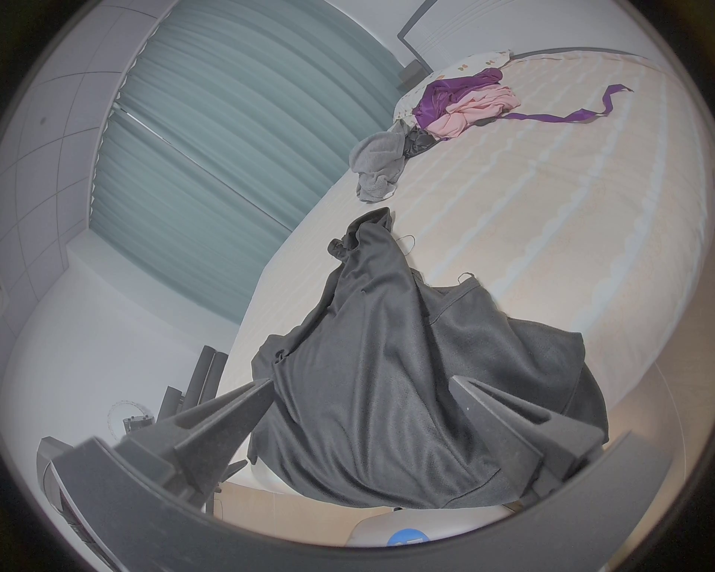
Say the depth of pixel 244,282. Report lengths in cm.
200.6 cm.
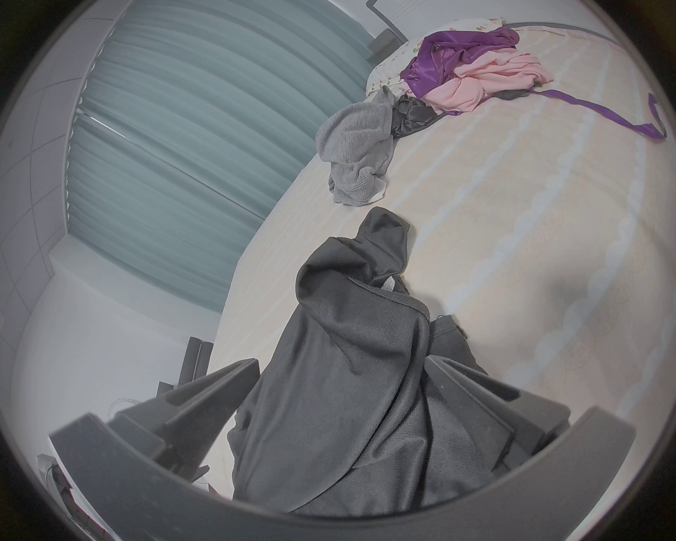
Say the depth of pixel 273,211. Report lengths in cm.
112.7 cm.
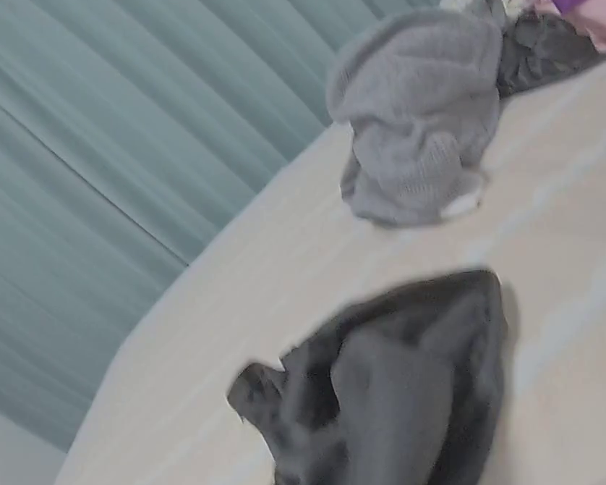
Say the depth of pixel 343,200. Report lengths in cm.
45.2 cm.
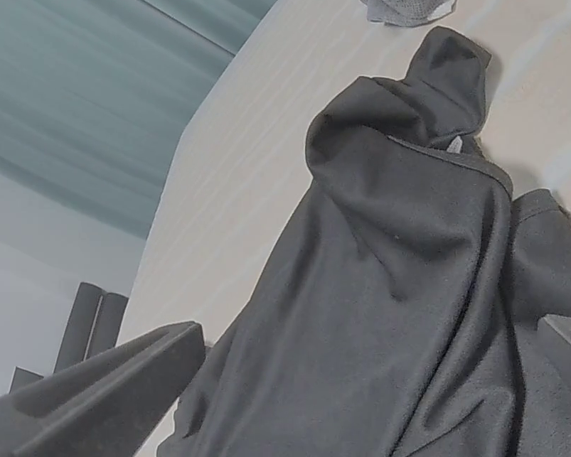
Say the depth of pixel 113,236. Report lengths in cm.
259.3 cm.
